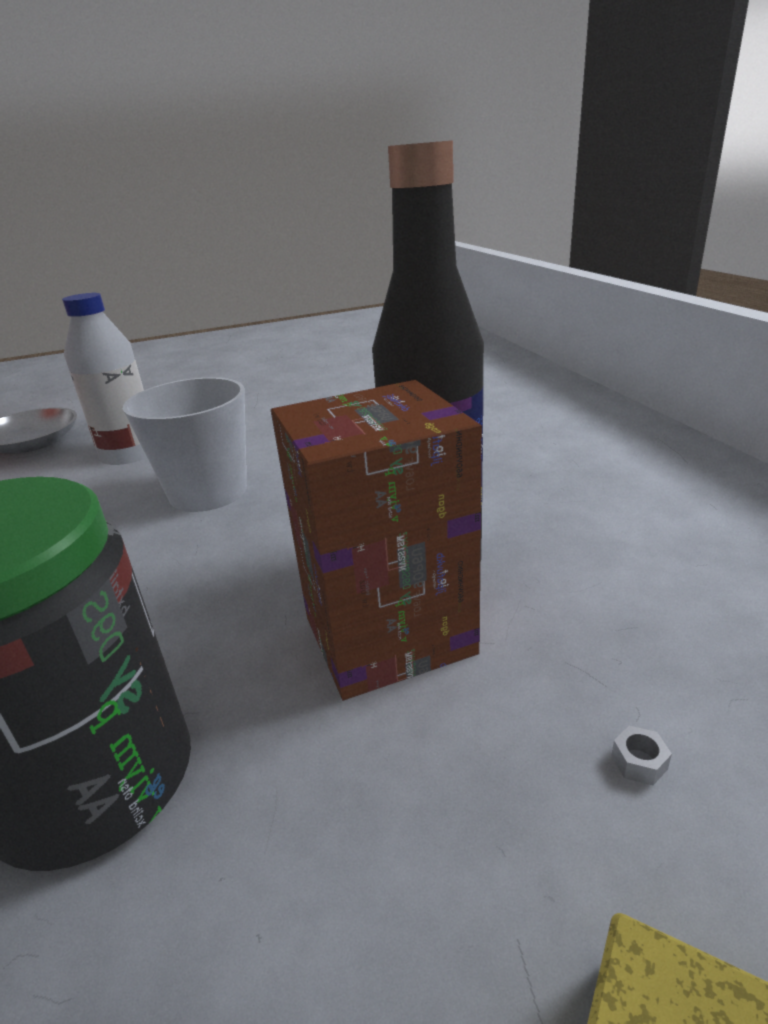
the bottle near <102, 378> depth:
52.0 cm
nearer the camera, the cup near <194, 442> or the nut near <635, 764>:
the nut
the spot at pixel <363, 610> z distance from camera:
27.6 cm
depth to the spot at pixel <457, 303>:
30.3 cm
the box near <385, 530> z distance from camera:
26.0 cm
